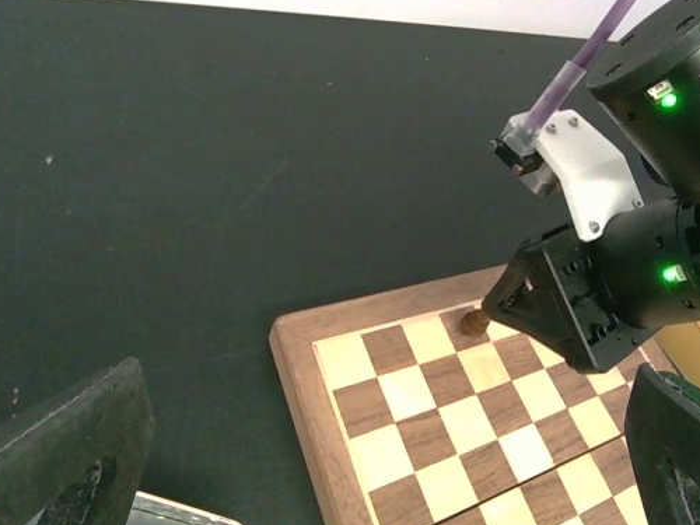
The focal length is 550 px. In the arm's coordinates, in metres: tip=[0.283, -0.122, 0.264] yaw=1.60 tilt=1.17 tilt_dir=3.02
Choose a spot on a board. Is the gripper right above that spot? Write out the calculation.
Board: at (438, 433)
Spot straight below the gripper: below the picture
Error right in the picture ≈ 0.107 m
Error up in the picture ≈ 0.075 m
Picture right, in the arm's axes = (cos(yaw), sin(yaw)) = (cos(1.60), sin(1.60)) = (-0.029, 1.000)
Picture up, in the arm's axes = (-sin(yaw), cos(yaw)) = (-1.000, -0.029)
Move = error right × picture right + error up × picture up = 0.107 × (-0.029, 1.000) + 0.075 × (-1.000, -0.029) = (-0.078, 0.105) m
New position = tip + move = (0.283, -0.122) + (-0.078, 0.105) = (0.205, -0.017) m
Distance to move = √((-0.078)² + 0.105²) = 0.131 m
Lined up (within 0.02 m)? 0.131 ≥ 0.02, so no
